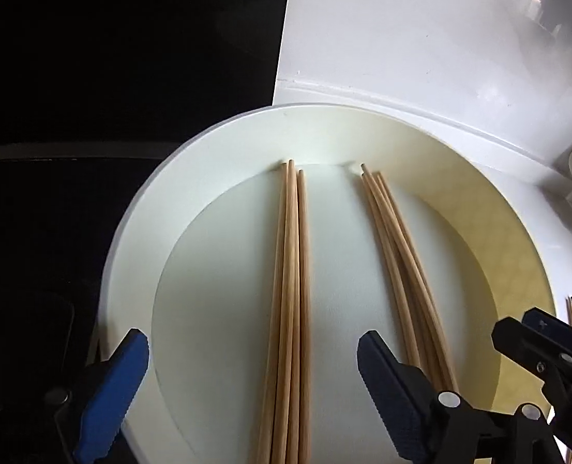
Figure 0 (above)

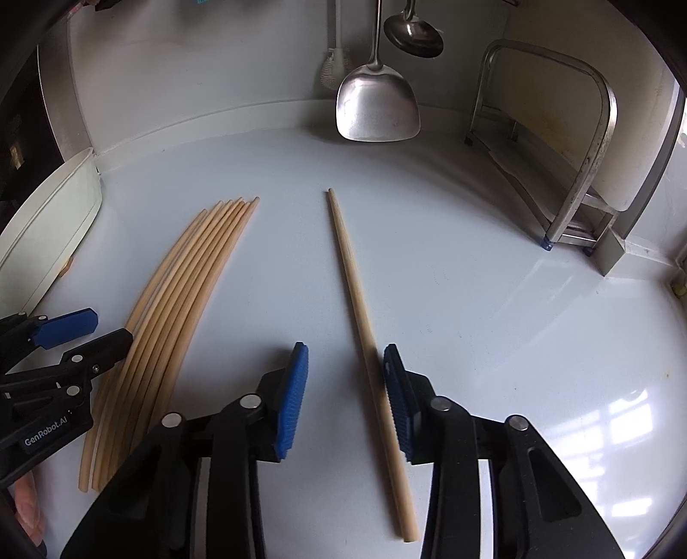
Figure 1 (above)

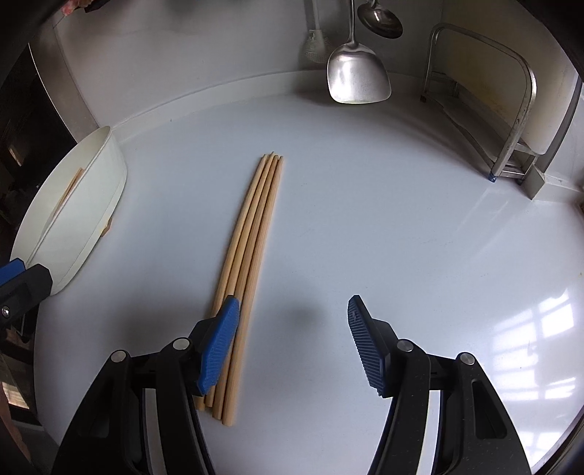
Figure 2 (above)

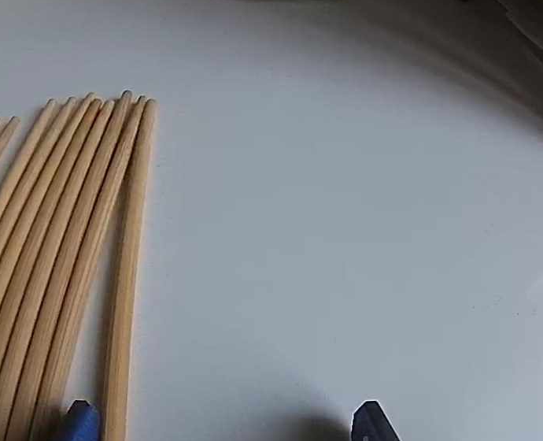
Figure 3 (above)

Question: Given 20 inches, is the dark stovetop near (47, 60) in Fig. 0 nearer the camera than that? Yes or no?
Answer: yes

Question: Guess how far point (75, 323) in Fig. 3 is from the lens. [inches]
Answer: about 5.1 inches

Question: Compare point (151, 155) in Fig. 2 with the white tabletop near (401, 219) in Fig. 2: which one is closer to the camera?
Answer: the white tabletop near (401, 219) in Fig. 2

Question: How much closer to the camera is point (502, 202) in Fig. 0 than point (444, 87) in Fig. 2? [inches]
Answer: 1.7 inches

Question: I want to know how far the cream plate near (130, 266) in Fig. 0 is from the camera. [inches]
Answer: about 5.7 inches

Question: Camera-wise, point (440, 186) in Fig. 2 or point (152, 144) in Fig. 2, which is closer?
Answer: point (440, 186) in Fig. 2

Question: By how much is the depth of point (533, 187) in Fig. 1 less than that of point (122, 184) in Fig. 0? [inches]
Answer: 2.1 inches

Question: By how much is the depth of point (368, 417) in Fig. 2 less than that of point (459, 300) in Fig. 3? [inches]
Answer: 1.9 inches

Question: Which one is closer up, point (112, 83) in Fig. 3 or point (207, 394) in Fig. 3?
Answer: point (207, 394) in Fig. 3

